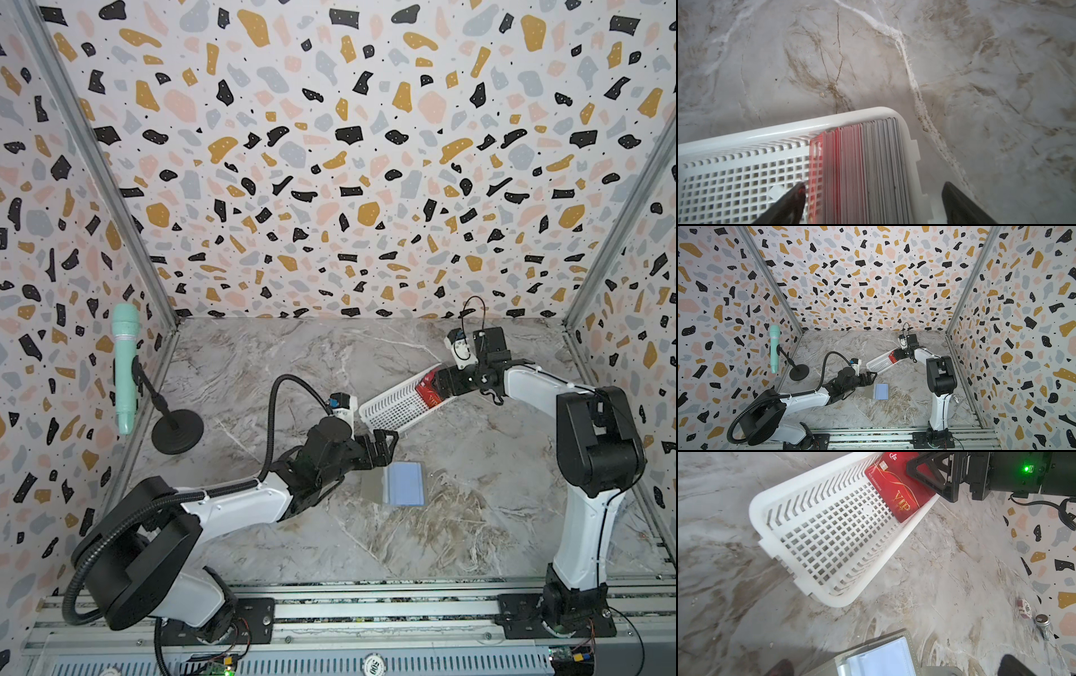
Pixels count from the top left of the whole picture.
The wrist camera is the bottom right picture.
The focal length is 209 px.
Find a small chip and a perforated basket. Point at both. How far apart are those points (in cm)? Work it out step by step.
Small chip: pixel (1024, 606), depth ≈ 43.8 cm
Perforated basket: pixel (756, 510), depth ≈ 15.0 cm
Gap across the image ≈ 39.4 cm
Depth gap = 43.8 − 15.0 = 28.8 cm
Straight-line distance = √(gap across the image² + depth gap²) = √(39.4² + 28.8²) = 48.8 cm
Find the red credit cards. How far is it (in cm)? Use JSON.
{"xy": [891, 485], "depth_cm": 28.9}
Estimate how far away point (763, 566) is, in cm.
17.6
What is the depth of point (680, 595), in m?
0.14
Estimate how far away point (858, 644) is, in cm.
20.4
